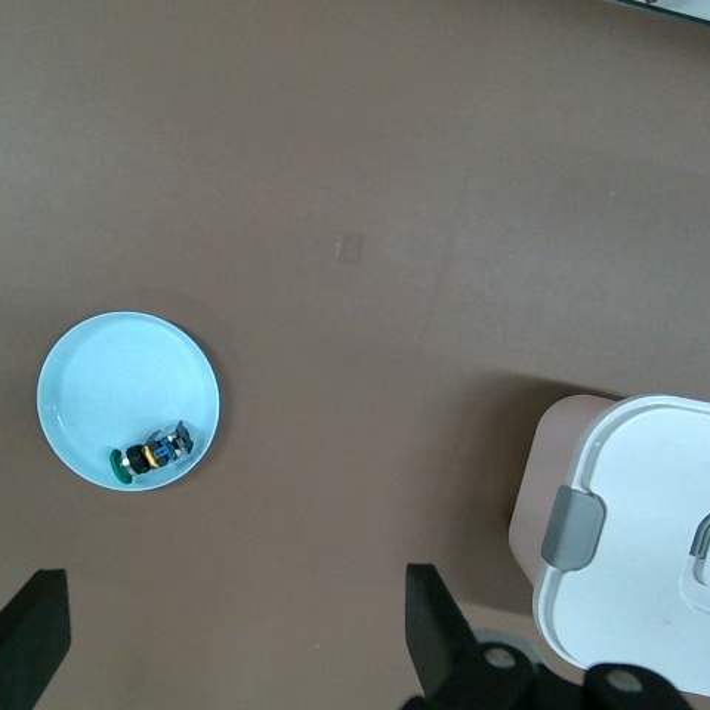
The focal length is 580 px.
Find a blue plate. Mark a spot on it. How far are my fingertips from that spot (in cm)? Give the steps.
Where the fingertips would meet: at (241, 578), depth ≈ 16.4 cm
Blue plate: at (127, 398), depth ≈ 59.7 cm
Ahead = object depth - fingertip depth = 59.7 - 16.4 = 43.3 cm
Right of the fingertips ≈ -14.5 cm
Down from the fingertips ≈ -2.4 cm
Straight-line distance = sqrt(ahead^2 + right^2 + down^2) = sqrt(43.3^2 + (-14.5)^2 + (-2.4)^2) = 45.7 cm
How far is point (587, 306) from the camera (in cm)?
58.0
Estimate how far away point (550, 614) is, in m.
0.458
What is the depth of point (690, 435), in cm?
43.6
